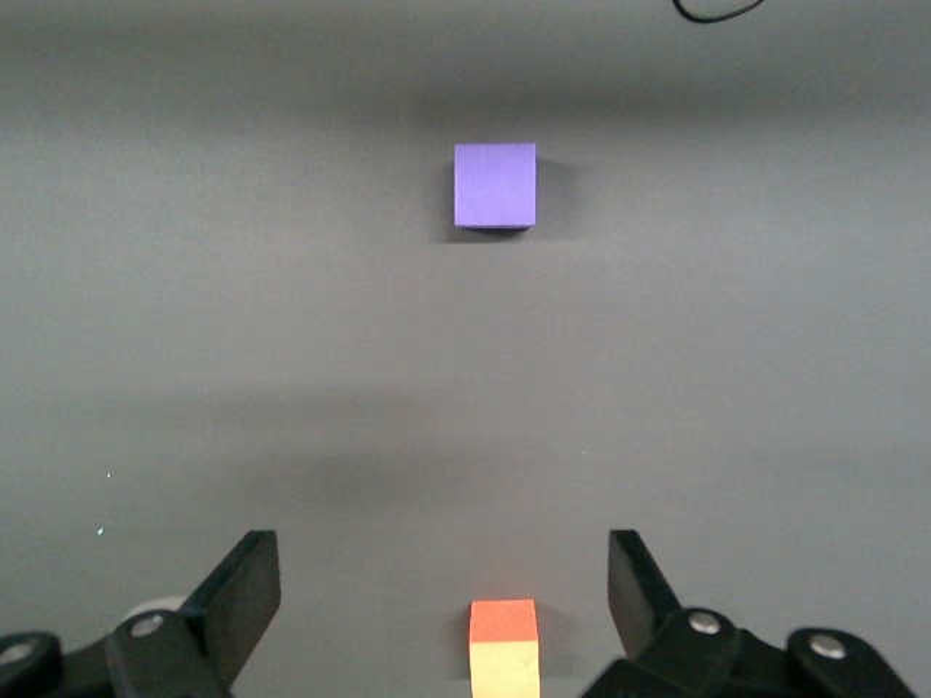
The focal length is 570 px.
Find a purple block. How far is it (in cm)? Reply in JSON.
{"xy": [496, 173], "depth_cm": 42.7}
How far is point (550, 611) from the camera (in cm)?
54.5
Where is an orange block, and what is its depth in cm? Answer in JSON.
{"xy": [502, 626], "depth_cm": 51.1}
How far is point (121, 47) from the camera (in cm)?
47.7
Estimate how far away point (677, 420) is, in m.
0.51
